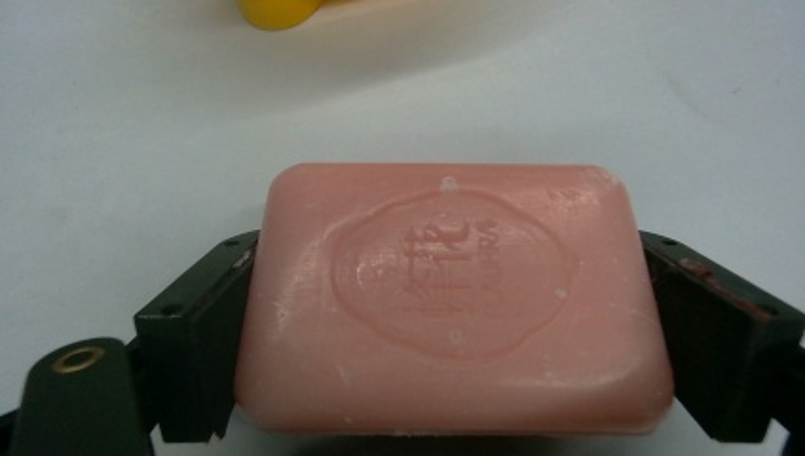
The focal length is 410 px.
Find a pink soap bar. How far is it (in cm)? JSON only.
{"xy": [450, 312], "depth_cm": 7.0}
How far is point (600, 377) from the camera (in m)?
0.066
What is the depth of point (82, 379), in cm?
5.6
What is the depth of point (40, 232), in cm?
10.9
